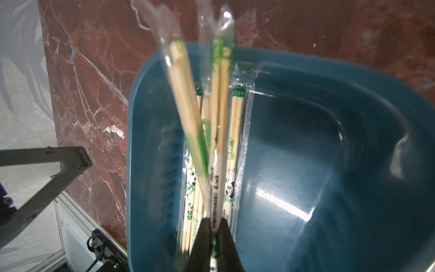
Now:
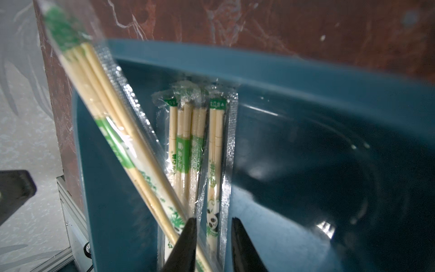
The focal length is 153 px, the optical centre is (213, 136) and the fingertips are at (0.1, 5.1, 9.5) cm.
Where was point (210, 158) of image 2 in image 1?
[229, 136]
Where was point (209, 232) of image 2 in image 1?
[225, 198]
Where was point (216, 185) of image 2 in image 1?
[234, 158]
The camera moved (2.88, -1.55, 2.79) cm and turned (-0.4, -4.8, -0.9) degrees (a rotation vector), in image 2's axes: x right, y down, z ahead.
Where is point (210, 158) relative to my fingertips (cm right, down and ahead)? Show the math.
In image 1: (229, 136)
Lens distortion: small
With the camera's turn undone = (229, 136) rotated by (0.4, 4.8, 0.9) degrees = (242, 135)
Disparity in x = 242 - 210 = 32 px
Pixels from centre = 242 - 213 = 29 px
Depth = (focal length * move right - pixels from centre * move ahead) / disparity = (153 * 2.88 - 29 * 2.79) / 32 = (440.64 - 80.91) / 32 = 359.73 / 32 = 11.2 cm
Right of the camera = (x - centre x) * depth / focal length = (210 - 213) * 11.2 / 153 = -0.2 cm
Down from the camera = (y - centre y) * depth / focal length = (158 - 136) * 11.2 / 153 = 1.6 cm
Offset = (right, down, depth) - fingertips = (-0.2, 1.6, 11.2) - (0.1, 5.1, 9.5) = (-0.3, -3.5, 1.7) cm
If I closed now, would that point be between the fingertips? no
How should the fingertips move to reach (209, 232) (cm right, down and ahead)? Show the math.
In image 1: (225, 198)
Lens distortion: small
With the camera's turn undone = (225, 198) rotated by (0.4, 4.8, 0.9) degrees = (237, 198)
Disparity in y = 198 - 232 = -34 px
Pixels from centre = 198 - 136 = 62 px
Depth = (focal length * move down - pixels from centre * move ahead) / disparity = (153 * (-1.55) - 62 * 2.79) / (-34) = (-237.15 - 172.98) / (-34) = -410.13 / (-34) = 12.1 cm
Right of the camera: about -0.3 cm
Down from the camera: about 7.1 cm
Offset = (right, down, depth) - fingertips = (-0.3, 7.1, 12.1) - (0.1, 5.1, 9.5) = (-0.4, 2.0, 2.6) cm
If I closed now, would that point be between the fingertips? no
